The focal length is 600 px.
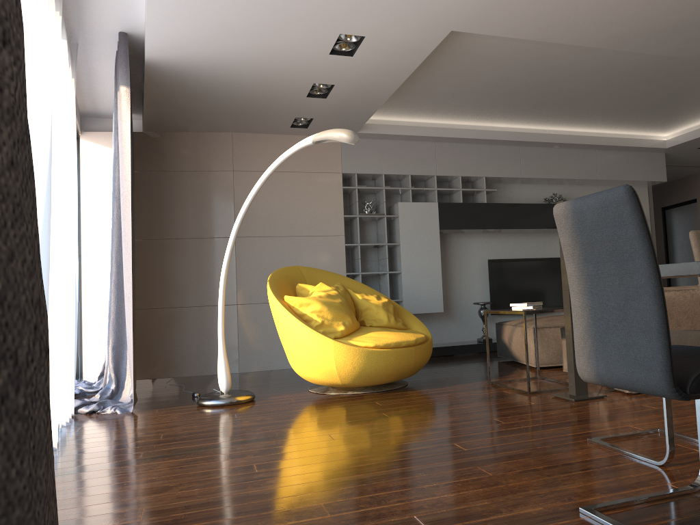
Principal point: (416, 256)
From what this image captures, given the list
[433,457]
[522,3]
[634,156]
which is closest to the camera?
[433,457]

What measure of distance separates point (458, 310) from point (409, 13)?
426 centimetres

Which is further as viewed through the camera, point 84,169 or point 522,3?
point 84,169

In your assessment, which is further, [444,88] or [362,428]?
[444,88]

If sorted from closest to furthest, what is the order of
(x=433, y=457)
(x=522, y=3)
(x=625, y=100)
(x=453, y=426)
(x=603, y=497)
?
(x=603, y=497) → (x=433, y=457) → (x=453, y=426) → (x=522, y=3) → (x=625, y=100)

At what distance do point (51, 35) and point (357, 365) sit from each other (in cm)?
263

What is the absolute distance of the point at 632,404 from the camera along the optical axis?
3.54 meters

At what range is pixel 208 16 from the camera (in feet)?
12.3

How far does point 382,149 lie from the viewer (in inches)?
270

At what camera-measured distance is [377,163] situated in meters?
6.82

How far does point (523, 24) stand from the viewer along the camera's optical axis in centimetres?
408

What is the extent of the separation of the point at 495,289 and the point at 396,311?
7.81ft

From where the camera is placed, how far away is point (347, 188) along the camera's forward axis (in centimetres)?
669

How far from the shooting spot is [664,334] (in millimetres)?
1545

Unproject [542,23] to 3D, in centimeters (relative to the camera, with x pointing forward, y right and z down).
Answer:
(409, 86, -158)

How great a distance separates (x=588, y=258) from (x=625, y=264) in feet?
0.50

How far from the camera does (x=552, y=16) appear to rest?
13.1 ft

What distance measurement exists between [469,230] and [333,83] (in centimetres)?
287

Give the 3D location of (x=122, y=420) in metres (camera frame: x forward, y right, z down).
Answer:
(3.81, -1.86, 1.04)

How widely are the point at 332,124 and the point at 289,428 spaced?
12.1 feet

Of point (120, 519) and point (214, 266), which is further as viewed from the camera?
point (214, 266)

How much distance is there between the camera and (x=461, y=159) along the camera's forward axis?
7.20 meters

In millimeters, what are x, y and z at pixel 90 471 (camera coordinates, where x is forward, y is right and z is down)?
(2636, -1428, 942)
